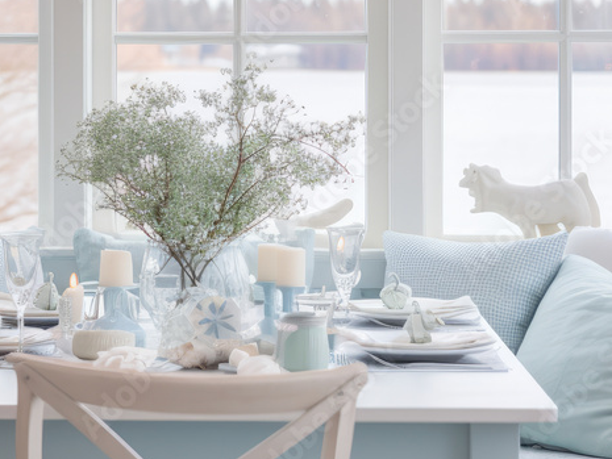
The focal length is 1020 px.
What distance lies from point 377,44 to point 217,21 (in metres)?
0.49

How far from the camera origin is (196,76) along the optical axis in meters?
3.05

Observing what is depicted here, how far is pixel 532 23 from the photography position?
310 cm

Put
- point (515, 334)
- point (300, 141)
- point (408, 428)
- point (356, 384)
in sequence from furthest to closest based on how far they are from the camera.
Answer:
point (515, 334) → point (300, 141) → point (408, 428) → point (356, 384)

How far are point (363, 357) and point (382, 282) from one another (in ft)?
3.57

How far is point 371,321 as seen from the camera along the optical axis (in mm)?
2246

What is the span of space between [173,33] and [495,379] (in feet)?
5.64

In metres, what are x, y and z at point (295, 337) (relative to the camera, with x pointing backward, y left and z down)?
(-1.64, 0.02, 0.17)

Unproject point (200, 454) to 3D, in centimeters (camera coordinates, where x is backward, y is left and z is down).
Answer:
(-156, 16, 34)

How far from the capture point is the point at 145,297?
72.4 inches

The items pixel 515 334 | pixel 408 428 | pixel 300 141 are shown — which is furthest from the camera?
pixel 515 334

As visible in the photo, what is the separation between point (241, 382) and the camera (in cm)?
125

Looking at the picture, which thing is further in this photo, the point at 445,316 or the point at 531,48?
the point at 531,48

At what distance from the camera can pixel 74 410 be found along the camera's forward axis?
131cm

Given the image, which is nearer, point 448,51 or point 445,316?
point 445,316

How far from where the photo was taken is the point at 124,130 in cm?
181

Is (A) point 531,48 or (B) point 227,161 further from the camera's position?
(A) point 531,48

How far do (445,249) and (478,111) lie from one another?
577 millimetres

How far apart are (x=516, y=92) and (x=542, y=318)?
0.90 meters

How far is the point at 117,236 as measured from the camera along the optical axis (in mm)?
2904

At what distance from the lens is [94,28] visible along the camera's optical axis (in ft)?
9.89

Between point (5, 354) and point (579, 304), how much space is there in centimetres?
129

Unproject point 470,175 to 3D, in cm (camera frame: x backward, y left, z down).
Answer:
(-293, -46, -15)
